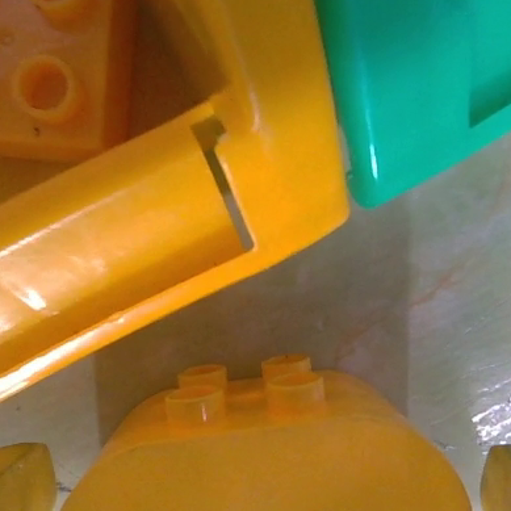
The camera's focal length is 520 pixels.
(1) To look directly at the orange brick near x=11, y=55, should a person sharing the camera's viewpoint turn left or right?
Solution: left
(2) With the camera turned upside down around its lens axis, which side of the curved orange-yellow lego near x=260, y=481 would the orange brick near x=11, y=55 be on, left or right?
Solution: right
